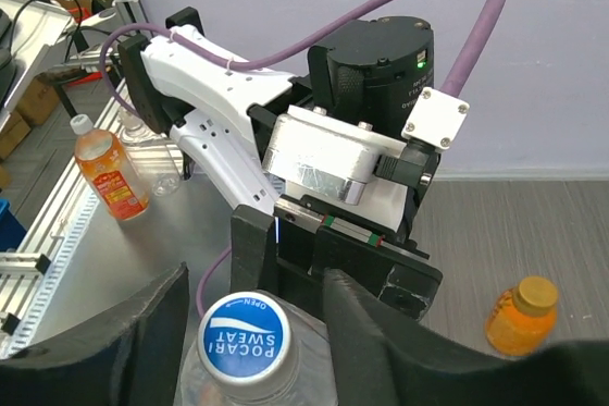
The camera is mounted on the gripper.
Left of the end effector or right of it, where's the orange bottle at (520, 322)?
Right, judging by the image.

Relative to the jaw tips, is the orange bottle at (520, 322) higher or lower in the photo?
In the photo, the orange bottle at (520, 322) appears lower than the jaw tips.

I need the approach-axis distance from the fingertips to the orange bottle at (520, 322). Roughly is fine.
14 cm in the pointing direction.

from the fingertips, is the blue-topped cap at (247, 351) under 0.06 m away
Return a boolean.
True

